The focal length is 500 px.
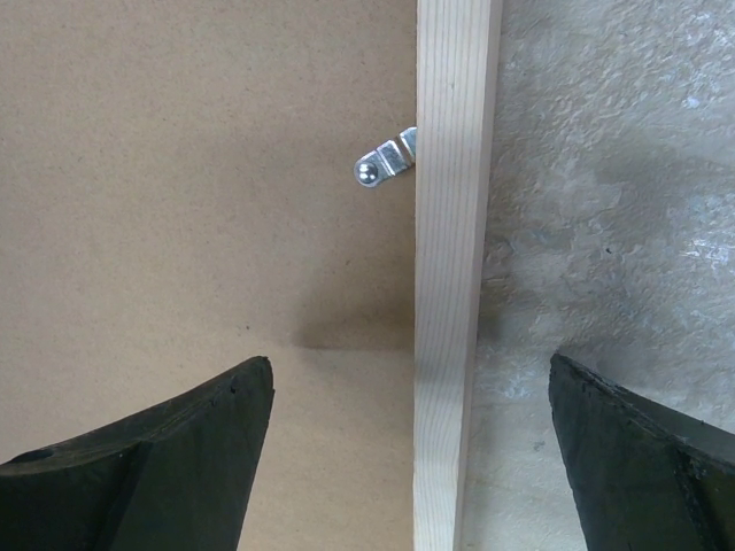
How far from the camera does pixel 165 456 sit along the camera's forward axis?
0.09 metres

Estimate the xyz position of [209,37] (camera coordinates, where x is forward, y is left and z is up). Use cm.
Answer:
(13.7, 4.2, 6.3)

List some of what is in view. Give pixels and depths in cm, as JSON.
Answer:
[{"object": "board", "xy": [149, 172], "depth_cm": 16.3}]

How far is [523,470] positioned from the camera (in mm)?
169

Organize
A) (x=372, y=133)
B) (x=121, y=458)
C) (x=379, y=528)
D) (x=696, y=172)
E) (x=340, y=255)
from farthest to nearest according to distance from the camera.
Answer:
(x=379, y=528), (x=340, y=255), (x=372, y=133), (x=696, y=172), (x=121, y=458)

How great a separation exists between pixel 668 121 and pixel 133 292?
178 millimetres

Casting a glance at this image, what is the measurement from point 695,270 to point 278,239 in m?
0.12

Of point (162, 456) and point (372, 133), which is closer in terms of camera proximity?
point (162, 456)

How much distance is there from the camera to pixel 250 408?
0.424ft

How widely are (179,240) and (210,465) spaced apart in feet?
0.29

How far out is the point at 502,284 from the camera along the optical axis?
0.14 meters

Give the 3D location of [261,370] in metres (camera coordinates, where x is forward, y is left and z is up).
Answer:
(0.138, 0.028, -0.026)

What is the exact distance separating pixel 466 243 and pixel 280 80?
66mm

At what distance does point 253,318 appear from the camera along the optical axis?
17.7cm

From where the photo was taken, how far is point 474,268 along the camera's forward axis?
0.444 ft

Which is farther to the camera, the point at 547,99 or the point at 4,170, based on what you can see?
the point at 4,170

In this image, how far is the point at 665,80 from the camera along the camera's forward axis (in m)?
0.10

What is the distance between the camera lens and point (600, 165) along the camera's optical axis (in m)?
0.12
